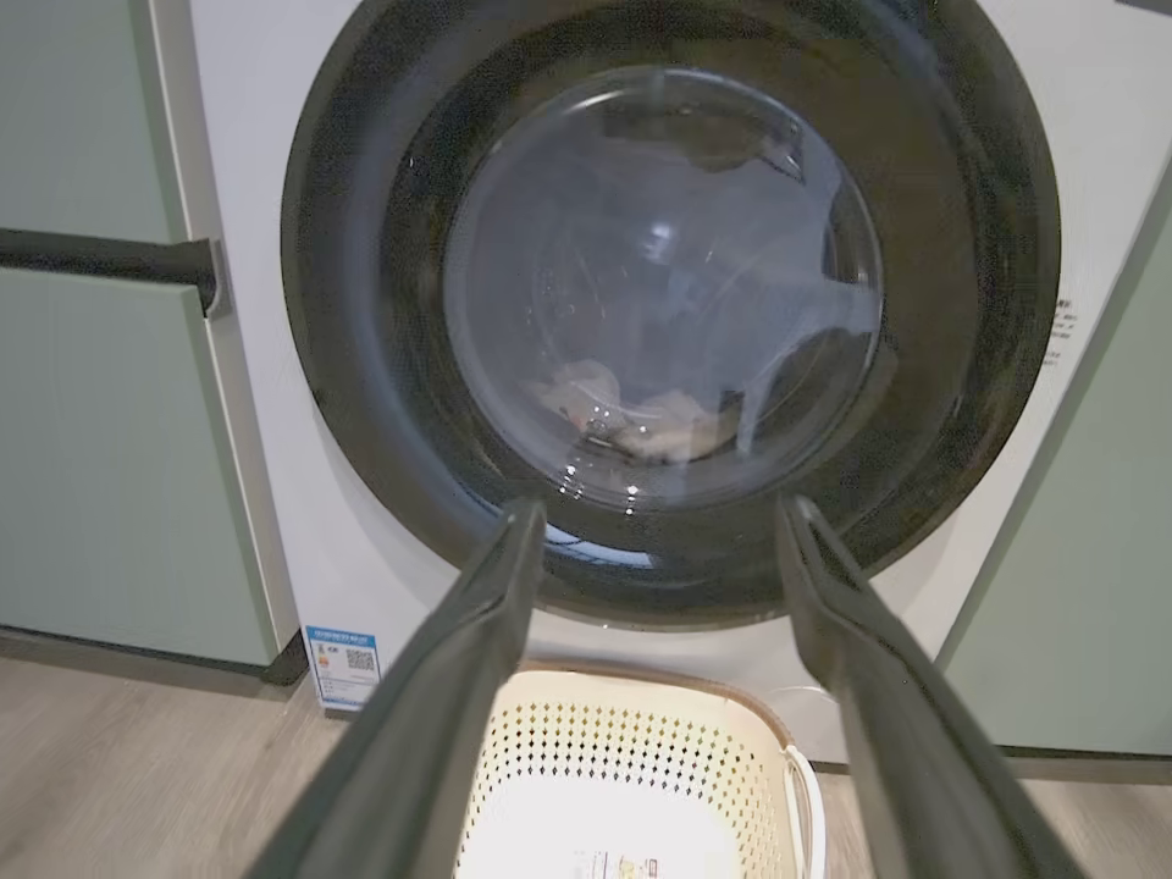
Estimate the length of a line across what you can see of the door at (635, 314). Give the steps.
Physical size: about 45.3 cm
Edge pixels: (289, 314), (1052, 314)
Apparent size = 1052 - 289 = 763 px
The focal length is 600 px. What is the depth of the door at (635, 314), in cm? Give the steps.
Depth = focal length * physical size / apparent size = 600 * 45.3 / 763 = 35.6 cm
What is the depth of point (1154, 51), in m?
0.309
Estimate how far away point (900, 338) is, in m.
0.373
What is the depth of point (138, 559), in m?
0.505
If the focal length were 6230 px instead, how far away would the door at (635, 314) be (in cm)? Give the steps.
Depth = focal length * physical size / apparent size = 6230 * 45.3 / 763 = 369.9 cm
